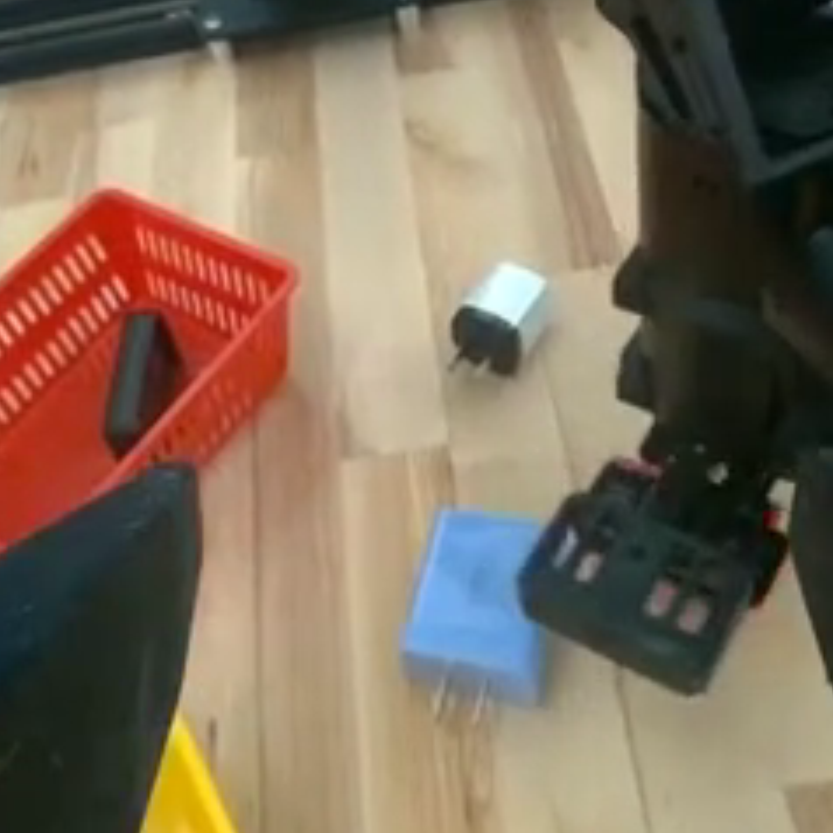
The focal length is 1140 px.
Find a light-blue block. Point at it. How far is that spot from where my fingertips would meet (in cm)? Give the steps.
Where the fingertips would meet: pixel (511, 510), depth ≈ 11.0 cm
Light-blue block: pixel (474, 607), depth ≈ 37.4 cm
Forward = object depth − fingertip depth = 37.4 − 11.0 = 26.4 cm
Right of the fingertips ≈ 1.2 cm
Down from the fingertips ≈ 7.8 cm
Straight-line distance = √(forward² + right² + down²) = √(26.4² + 1.2² + 7.8²) = 27.6 cm
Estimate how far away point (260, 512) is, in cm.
44.0
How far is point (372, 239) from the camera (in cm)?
52.9
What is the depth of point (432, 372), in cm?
47.4
